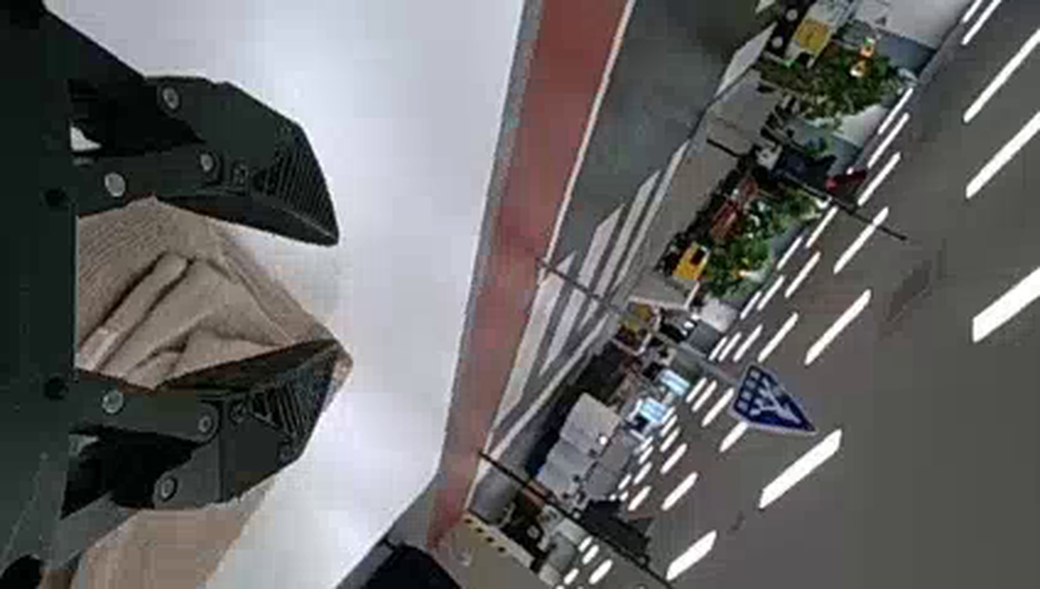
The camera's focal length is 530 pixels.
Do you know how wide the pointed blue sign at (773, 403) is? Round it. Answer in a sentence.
The real width of the pointed blue sign at (773, 403) is roughly 38 cm.
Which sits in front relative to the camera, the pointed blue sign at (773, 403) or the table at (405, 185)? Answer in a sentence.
Of the table at (405, 185) and the pointed blue sign at (773, 403), the one nearer the lens is the table.
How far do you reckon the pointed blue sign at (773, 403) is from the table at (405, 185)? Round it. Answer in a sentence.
The Euclidean distance from the pointed blue sign at (773, 403) to the table at (405, 185) measures 328 cm.
